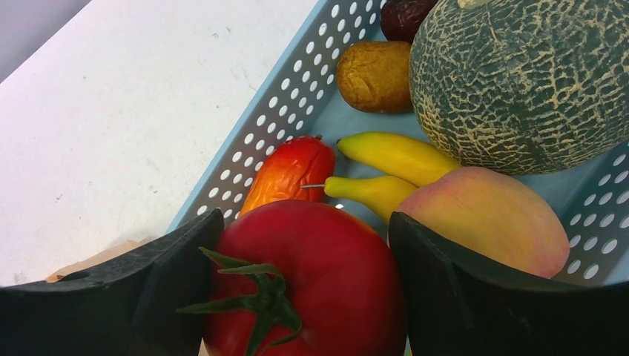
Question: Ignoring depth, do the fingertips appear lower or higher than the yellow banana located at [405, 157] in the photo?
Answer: lower

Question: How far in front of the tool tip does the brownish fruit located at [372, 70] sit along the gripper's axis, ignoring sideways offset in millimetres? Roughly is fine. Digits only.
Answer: 123

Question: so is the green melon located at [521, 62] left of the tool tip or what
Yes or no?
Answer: no

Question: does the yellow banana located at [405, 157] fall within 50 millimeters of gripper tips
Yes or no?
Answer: no

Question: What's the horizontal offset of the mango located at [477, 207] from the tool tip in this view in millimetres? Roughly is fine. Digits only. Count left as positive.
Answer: -74

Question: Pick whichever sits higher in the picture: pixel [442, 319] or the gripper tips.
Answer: the gripper tips

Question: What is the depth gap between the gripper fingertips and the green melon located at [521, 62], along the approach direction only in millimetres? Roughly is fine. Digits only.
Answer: 37

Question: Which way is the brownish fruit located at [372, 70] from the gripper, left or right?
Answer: right

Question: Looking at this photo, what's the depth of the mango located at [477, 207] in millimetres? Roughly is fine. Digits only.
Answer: 138

